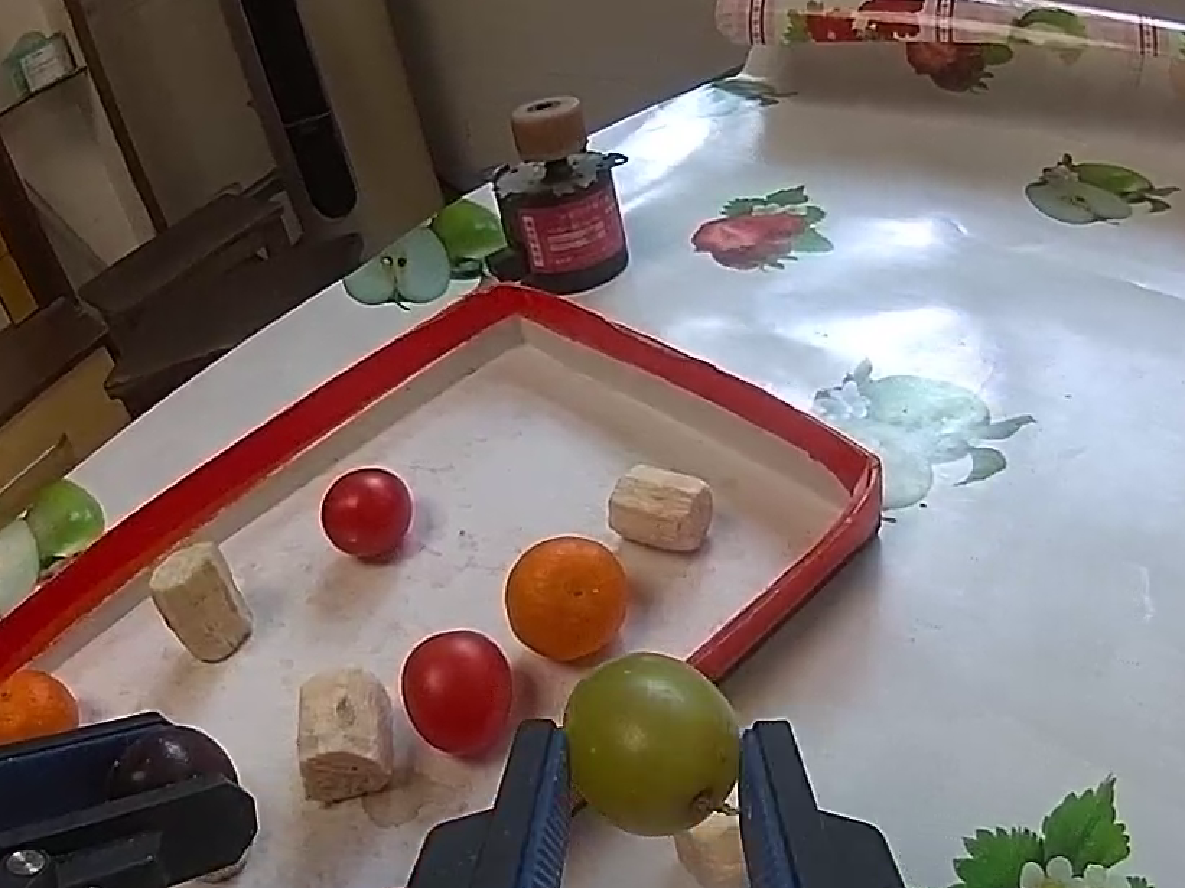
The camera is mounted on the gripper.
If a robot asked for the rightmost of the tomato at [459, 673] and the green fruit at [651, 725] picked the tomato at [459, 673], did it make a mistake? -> yes
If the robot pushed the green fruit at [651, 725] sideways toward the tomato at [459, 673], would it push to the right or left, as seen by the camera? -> left
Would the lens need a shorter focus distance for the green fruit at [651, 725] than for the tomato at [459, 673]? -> yes
